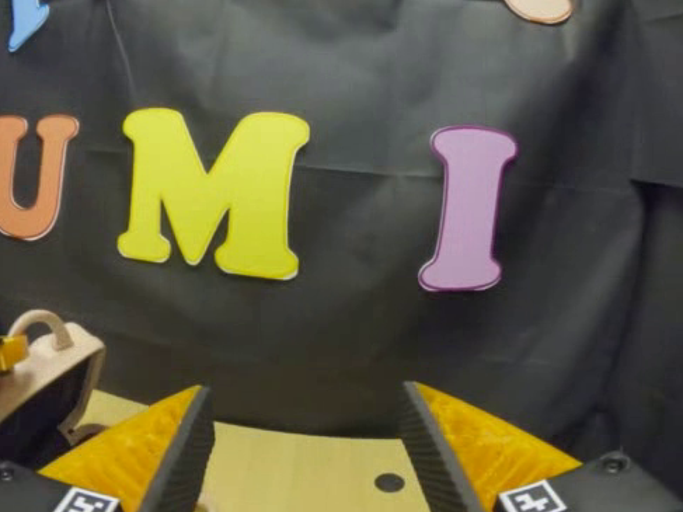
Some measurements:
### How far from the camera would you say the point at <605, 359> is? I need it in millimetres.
873

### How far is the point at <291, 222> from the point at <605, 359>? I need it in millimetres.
753

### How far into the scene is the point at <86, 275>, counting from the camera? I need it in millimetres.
843

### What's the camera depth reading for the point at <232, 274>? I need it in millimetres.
810

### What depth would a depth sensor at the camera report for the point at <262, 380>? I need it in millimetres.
857

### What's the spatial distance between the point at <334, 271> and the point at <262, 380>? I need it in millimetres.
288

